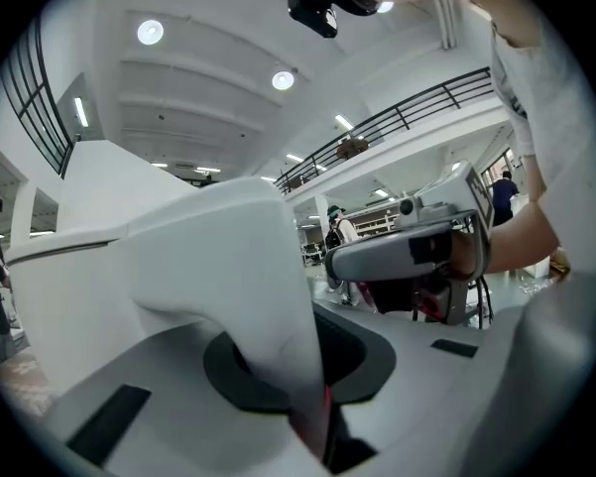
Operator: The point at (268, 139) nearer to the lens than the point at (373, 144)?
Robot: no
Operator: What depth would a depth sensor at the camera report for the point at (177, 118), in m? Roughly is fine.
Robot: about 2.7 meters
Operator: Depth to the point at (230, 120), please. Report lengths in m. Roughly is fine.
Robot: about 3.5 meters
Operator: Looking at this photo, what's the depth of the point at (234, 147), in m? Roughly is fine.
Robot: about 4.6 meters
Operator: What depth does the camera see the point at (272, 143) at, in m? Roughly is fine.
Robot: about 4.7 meters
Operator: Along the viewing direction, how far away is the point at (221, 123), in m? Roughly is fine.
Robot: about 3.5 meters
